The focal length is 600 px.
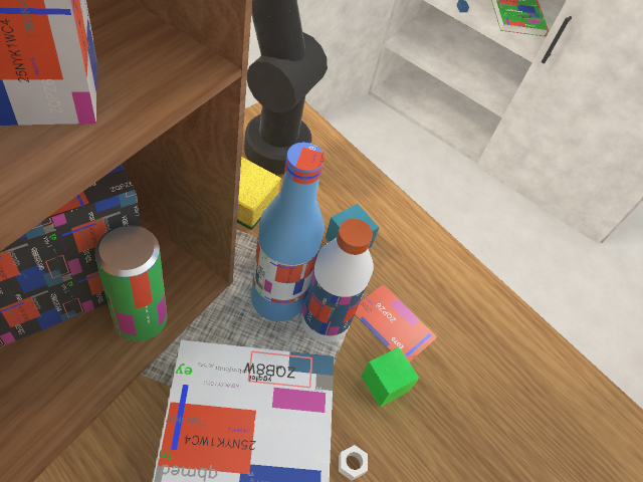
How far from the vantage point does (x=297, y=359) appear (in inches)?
22.35

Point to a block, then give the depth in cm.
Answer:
(389, 377), 59.5 cm

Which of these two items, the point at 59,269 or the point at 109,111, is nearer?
the point at 109,111

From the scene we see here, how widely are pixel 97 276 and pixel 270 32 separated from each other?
11.91 inches

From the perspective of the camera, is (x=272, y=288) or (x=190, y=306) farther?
(x=190, y=306)

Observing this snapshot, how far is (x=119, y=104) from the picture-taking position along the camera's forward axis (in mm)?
384

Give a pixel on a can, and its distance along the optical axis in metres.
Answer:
[133,281], 0.509 metres

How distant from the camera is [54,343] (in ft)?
1.943

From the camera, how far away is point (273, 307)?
62.7 centimetres

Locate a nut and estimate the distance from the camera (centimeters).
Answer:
(359, 456), 57.5 centimeters

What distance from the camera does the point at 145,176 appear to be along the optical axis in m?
0.616

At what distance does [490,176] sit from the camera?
1.946 meters

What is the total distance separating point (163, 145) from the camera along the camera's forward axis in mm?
554

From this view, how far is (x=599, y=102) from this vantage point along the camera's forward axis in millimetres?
1573

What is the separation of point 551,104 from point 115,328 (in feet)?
4.675

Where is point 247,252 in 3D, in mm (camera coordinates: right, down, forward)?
(-85, 13, 695)

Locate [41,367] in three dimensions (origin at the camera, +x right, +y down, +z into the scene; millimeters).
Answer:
(-268, 121, 578)

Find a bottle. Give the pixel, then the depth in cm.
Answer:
(289, 238), 53.1 cm

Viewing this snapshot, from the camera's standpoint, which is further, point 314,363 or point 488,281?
point 488,281

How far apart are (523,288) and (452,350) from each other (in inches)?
44.57

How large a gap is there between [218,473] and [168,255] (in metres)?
0.259
